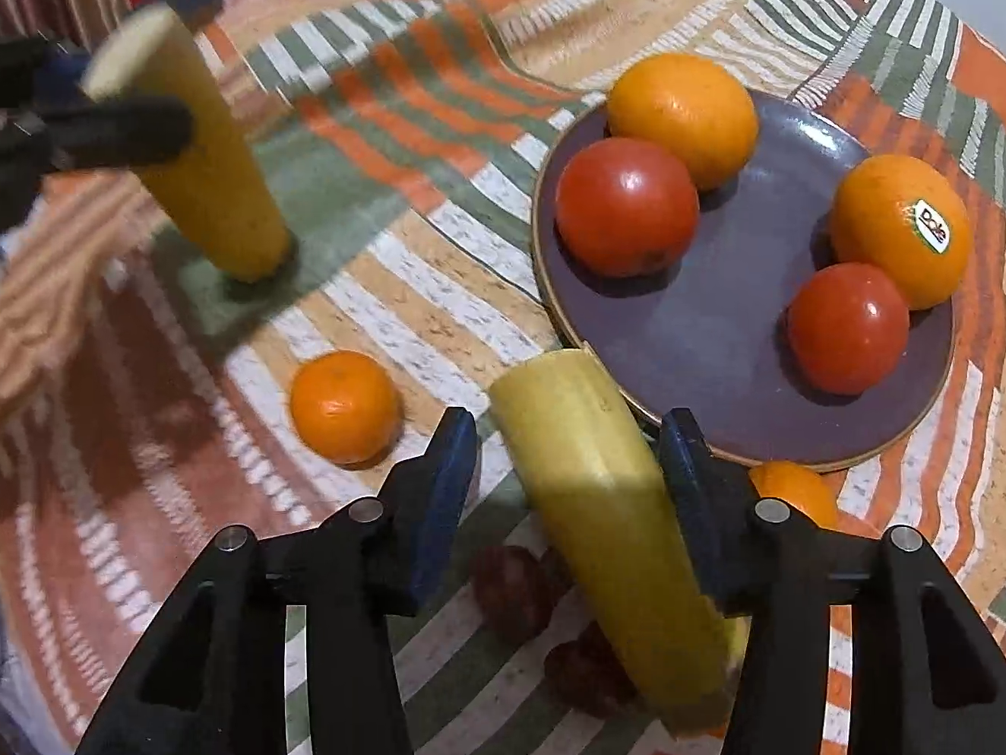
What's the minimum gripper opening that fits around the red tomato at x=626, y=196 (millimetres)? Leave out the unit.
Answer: 47
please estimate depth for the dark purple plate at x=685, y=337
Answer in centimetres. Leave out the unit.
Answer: 16.5
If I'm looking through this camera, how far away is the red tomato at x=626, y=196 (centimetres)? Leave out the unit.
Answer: 14.3
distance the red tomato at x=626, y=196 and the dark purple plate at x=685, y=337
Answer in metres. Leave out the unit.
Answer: 0.056
